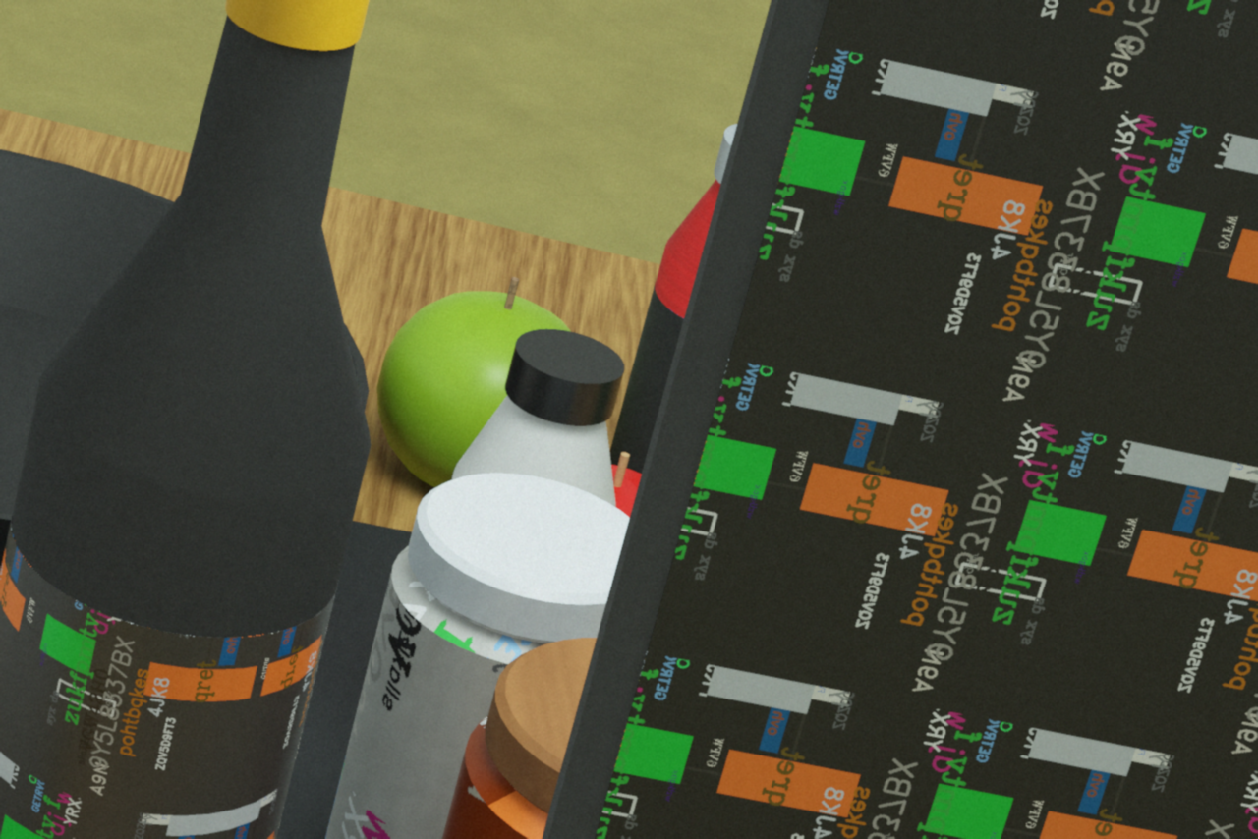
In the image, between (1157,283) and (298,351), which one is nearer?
(1157,283)

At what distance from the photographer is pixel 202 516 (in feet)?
3.215

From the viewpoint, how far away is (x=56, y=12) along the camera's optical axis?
3.465m

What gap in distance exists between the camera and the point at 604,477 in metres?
1.202

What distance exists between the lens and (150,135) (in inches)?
130.19

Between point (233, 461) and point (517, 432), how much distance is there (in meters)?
0.221

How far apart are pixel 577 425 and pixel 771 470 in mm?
342

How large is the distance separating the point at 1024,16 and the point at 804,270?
6.4 cm

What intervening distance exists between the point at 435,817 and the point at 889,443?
0.315 meters

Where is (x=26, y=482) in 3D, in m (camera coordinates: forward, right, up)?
(1.006, -0.136, -0.014)

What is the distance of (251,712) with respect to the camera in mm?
1012

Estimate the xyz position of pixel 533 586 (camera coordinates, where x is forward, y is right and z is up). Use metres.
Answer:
(1.104, -0.024, -0.041)

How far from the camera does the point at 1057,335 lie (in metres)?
0.837

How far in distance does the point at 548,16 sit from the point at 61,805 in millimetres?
2717

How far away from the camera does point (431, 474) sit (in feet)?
4.537

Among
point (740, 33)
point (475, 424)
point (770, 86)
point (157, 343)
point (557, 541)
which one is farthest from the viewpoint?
point (740, 33)

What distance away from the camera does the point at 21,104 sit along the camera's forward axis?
3.300m

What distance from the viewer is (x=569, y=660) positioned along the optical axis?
1069 mm

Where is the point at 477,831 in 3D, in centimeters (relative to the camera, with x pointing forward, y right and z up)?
(104.6, -3.6, -9.6)

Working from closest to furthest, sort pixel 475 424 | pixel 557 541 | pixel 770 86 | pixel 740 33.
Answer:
pixel 770 86 → pixel 557 541 → pixel 475 424 → pixel 740 33

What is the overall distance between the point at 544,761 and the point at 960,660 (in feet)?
0.602

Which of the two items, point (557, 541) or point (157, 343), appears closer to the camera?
point (157, 343)
